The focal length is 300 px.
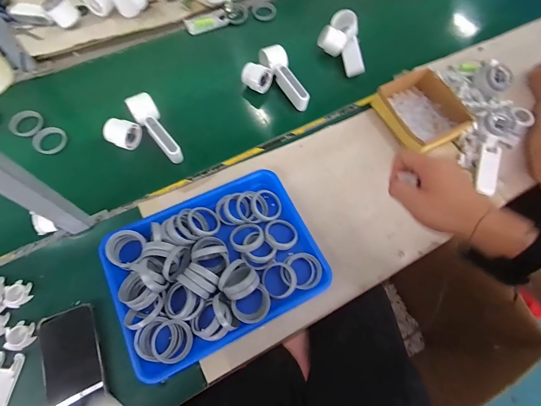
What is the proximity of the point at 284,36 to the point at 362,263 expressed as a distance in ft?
2.130

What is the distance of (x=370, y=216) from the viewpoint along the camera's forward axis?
1.922 feet

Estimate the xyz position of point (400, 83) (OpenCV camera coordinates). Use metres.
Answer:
(0.301, -0.277, 0.690)

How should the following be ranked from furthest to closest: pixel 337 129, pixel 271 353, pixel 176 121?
pixel 176 121 > pixel 337 129 > pixel 271 353

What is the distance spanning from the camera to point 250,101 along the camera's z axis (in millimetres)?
753

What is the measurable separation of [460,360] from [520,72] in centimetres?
91.4

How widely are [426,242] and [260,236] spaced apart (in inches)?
12.50

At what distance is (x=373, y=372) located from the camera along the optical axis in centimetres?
50.5

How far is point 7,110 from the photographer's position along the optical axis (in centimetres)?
66.2

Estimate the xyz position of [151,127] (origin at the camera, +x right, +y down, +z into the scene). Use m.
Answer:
(-0.241, -0.154, 0.604)

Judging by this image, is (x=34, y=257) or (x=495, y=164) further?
(x=495, y=164)

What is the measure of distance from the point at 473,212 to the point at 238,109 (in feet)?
1.889

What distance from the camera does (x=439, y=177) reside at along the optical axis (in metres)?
0.348

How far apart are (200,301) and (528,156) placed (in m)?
0.804

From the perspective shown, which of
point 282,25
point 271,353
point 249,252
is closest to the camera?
point 249,252

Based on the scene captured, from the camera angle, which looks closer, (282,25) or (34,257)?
(34,257)

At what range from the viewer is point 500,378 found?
2.876 ft

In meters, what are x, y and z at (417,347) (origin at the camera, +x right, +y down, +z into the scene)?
(0.605, 0.597, 1.223)

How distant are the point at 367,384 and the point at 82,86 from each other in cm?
86.7

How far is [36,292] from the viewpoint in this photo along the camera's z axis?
50.1 cm

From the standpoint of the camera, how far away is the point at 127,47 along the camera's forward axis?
2.458 ft

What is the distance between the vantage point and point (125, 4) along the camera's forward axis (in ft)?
2.519

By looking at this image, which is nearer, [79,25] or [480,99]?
[480,99]
